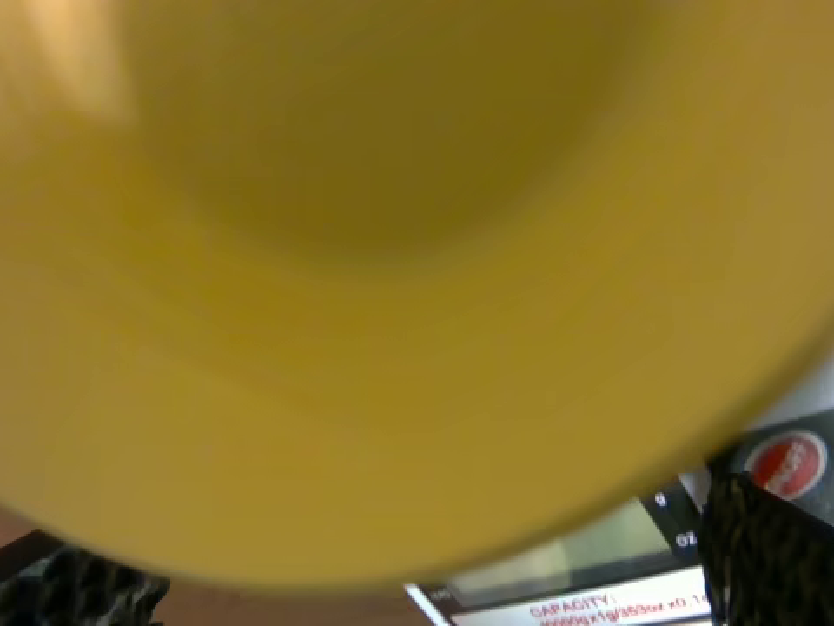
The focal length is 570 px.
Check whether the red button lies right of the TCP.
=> yes
